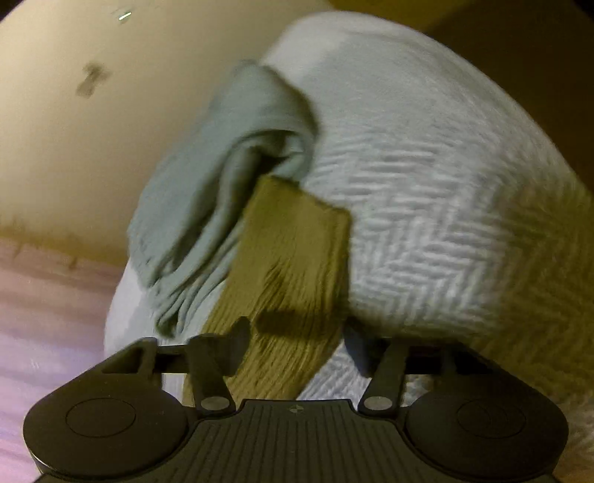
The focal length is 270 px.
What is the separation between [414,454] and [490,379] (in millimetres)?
36

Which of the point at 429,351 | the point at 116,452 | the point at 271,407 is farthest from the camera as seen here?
the point at 429,351

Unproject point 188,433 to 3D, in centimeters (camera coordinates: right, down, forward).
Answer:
(-2.2, 3.8, 4.6)

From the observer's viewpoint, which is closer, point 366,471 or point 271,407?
point 366,471

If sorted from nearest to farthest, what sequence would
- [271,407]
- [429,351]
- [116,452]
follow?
[116,452], [271,407], [429,351]

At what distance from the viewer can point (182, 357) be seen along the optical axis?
0.083 metres

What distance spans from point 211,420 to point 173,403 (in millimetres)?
11

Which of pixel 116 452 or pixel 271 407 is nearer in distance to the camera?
pixel 116 452

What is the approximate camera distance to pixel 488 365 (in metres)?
0.062

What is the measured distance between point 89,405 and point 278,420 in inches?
1.83

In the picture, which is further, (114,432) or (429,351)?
(429,351)

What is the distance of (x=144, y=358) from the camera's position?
0.074 m

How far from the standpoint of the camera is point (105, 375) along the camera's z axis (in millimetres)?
58

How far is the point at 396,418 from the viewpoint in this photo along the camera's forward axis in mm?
52

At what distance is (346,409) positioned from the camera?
0.055 metres

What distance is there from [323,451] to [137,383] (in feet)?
0.163

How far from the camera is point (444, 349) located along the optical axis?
3.00 inches

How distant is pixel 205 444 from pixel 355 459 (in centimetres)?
2.9

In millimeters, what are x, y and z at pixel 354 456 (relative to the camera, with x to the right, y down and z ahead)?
(12, 38, 41)

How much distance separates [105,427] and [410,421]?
0.067 m

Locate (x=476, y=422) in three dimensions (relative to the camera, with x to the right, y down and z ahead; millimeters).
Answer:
(41, 37, 42)

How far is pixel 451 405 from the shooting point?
0.050 meters

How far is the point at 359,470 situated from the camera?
3.7cm
